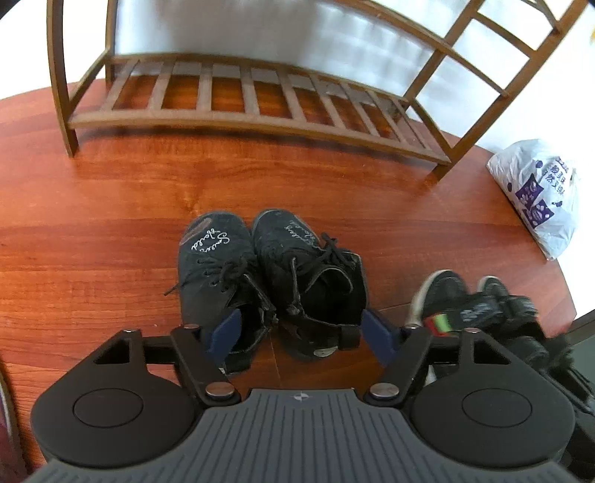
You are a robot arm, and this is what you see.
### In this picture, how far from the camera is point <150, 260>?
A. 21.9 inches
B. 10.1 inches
B

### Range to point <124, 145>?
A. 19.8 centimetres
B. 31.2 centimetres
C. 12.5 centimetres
B

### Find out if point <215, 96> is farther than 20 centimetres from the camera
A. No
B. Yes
B

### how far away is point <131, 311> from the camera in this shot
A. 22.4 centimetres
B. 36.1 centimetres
A

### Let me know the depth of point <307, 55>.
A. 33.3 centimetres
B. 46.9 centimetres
B

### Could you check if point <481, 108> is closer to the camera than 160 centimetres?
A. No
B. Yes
B

